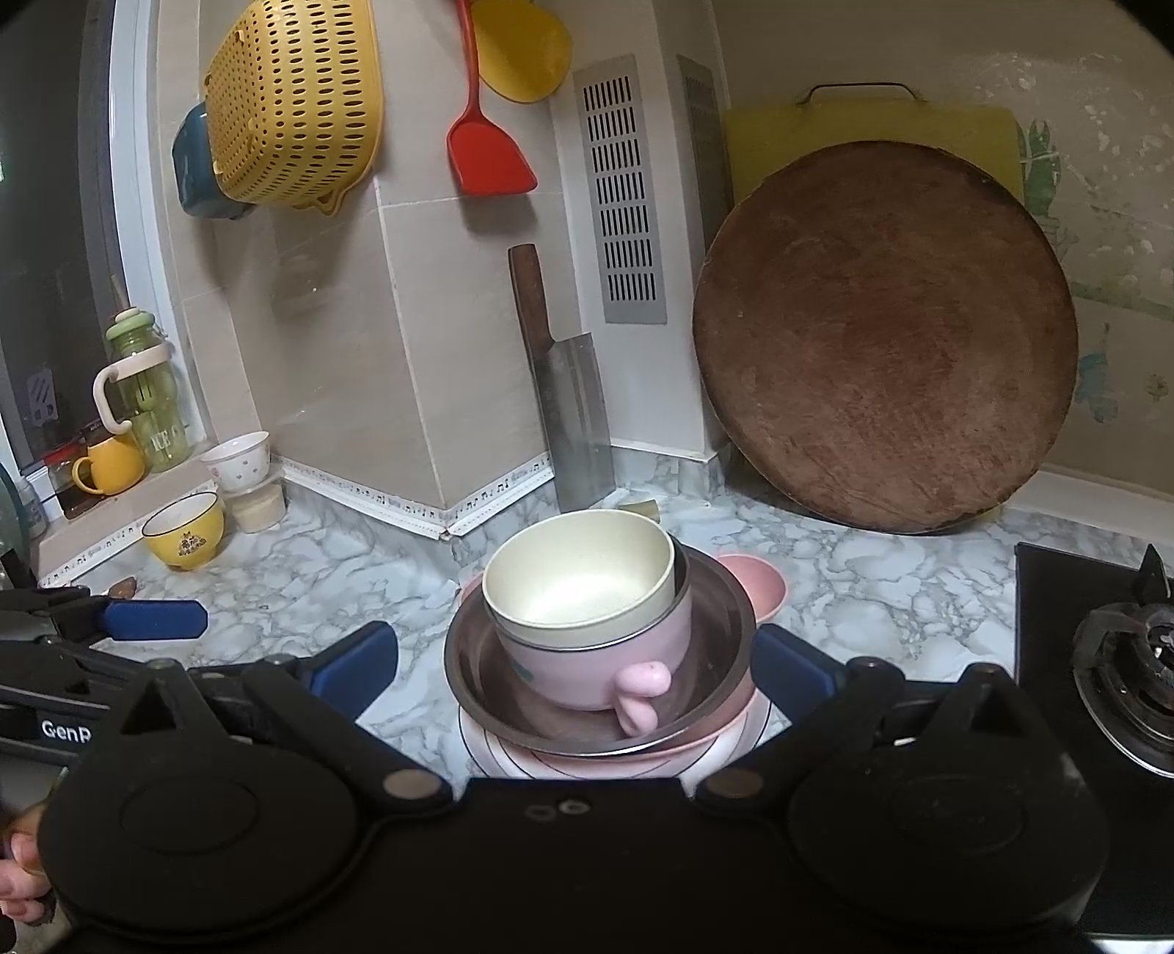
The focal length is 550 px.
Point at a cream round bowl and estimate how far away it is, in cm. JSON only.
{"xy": [588, 577], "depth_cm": 36.1}
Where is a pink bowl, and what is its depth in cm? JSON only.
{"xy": [764, 584], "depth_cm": 38.1}
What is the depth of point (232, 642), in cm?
47.3
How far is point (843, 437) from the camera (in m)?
0.480
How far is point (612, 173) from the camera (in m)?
0.501
